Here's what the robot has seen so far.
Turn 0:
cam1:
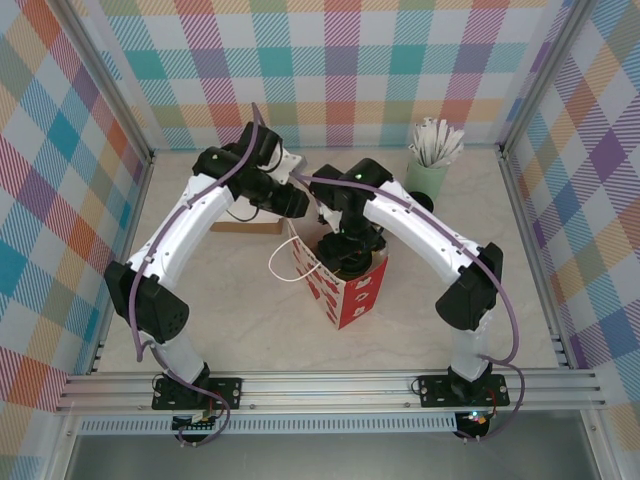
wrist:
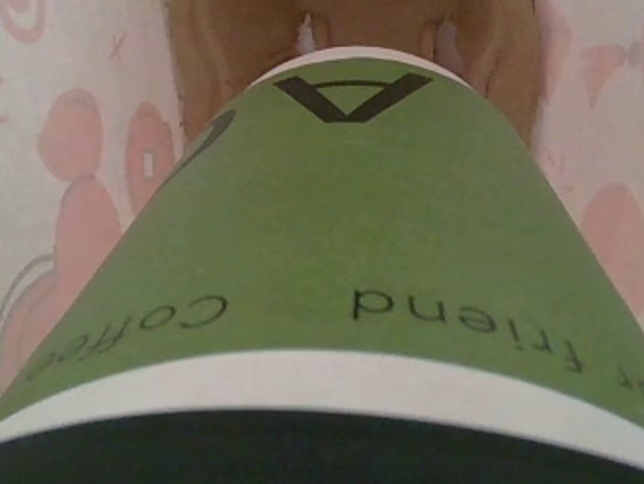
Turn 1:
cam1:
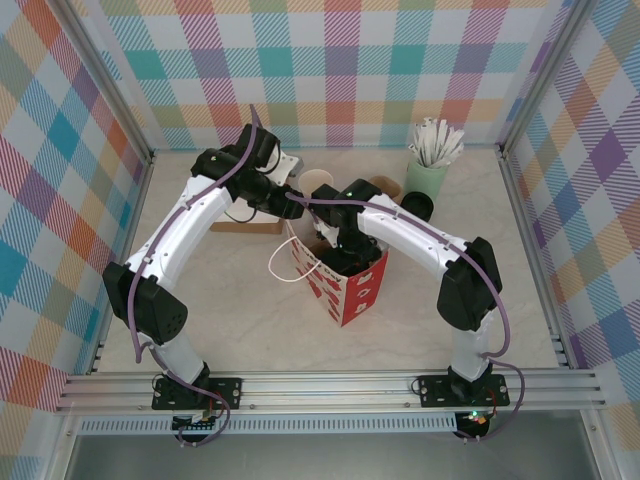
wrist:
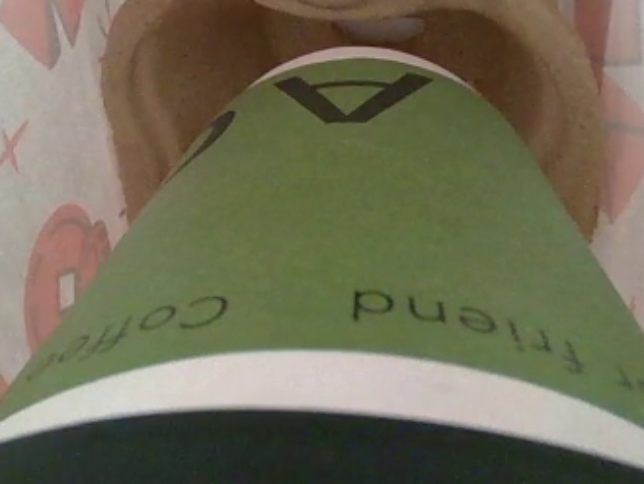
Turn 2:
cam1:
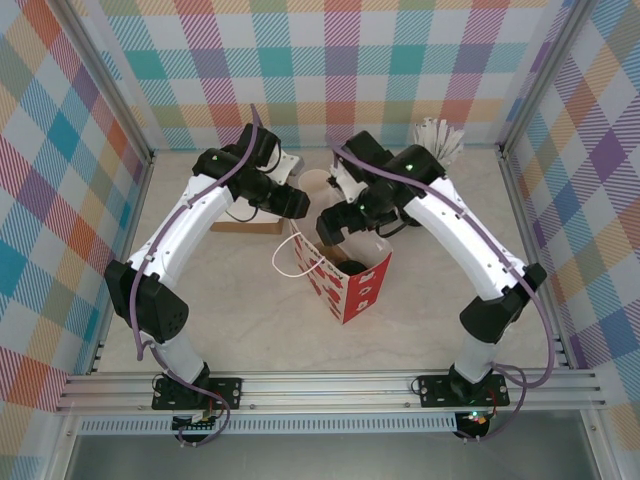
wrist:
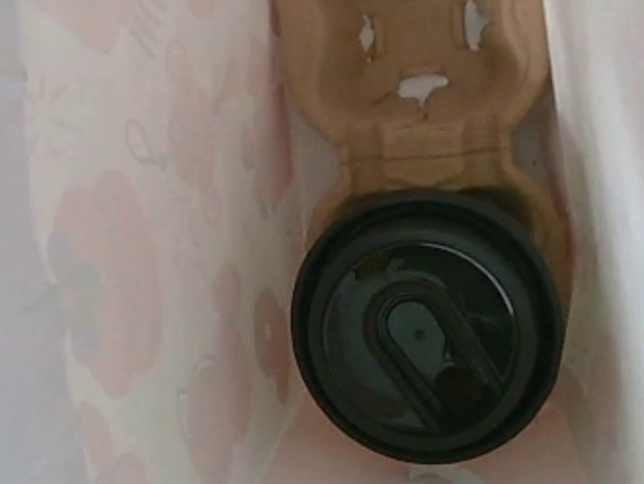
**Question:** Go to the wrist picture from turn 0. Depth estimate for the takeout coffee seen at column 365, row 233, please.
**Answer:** approx. 0.077 m

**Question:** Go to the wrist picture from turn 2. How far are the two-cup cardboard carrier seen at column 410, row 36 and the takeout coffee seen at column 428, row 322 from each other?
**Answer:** approx. 0.153 m

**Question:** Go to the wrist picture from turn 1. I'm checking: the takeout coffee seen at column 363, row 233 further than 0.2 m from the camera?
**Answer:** no

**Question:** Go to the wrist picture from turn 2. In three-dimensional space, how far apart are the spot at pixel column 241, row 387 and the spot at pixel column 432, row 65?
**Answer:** approx. 0.166 m

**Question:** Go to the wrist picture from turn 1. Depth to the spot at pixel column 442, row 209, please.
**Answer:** approx. 0.083 m

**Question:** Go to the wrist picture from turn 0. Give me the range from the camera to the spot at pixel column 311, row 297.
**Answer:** approx. 0.067 m

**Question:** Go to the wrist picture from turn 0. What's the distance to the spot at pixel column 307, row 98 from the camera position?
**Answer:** approx. 0.111 m

